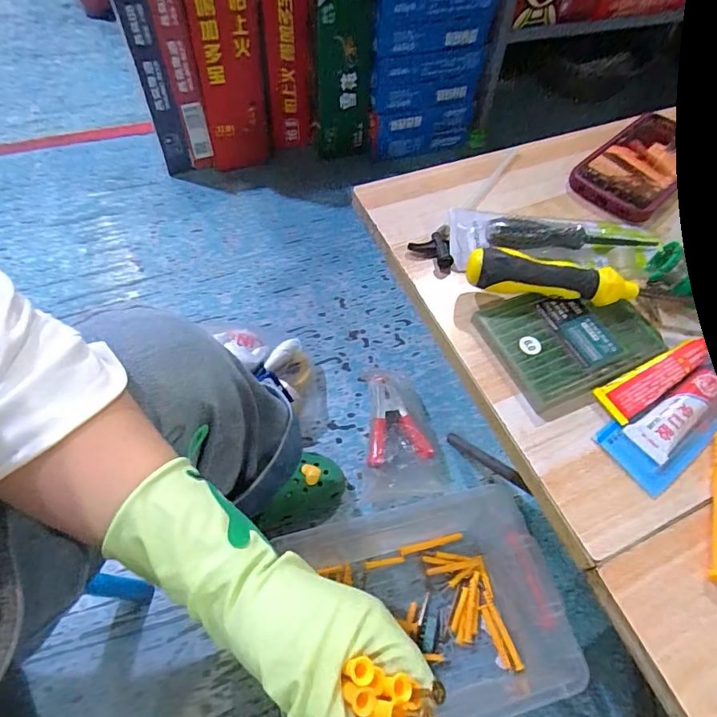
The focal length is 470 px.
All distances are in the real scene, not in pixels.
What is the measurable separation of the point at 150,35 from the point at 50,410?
36.01 inches

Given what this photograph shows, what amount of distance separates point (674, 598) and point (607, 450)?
86 mm

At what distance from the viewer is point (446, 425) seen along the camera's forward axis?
0.839 metres

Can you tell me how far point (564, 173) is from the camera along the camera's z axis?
45.2 centimetres

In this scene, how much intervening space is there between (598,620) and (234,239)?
95.7 centimetres

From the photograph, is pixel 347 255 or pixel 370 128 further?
pixel 370 128

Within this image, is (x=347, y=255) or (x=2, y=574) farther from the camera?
(x=347, y=255)

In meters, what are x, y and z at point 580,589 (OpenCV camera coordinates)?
(0.324, 0.337, 0.694)

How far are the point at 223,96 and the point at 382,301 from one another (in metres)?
0.562

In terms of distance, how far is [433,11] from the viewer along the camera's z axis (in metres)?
0.923

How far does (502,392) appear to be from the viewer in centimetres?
32.5

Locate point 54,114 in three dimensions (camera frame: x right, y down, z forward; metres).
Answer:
(-0.809, -0.647, 1.261)

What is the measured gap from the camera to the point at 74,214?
1064 mm

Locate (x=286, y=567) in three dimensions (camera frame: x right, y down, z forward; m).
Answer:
(-0.039, 0.113, 0.256)

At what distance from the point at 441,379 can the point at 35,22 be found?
1.660 m

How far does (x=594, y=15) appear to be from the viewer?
108.7 centimetres

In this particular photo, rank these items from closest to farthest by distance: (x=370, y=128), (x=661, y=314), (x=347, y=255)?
1. (x=661, y=314)
2. (x=347, y=255)
3. (x=370, y=128)

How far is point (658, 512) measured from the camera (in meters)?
0.287

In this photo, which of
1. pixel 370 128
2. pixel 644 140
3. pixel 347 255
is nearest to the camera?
pixel 644 140

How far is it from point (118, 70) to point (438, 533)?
55.95 inches

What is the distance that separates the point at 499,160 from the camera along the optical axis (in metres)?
0.449

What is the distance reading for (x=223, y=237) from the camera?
1.048 metres
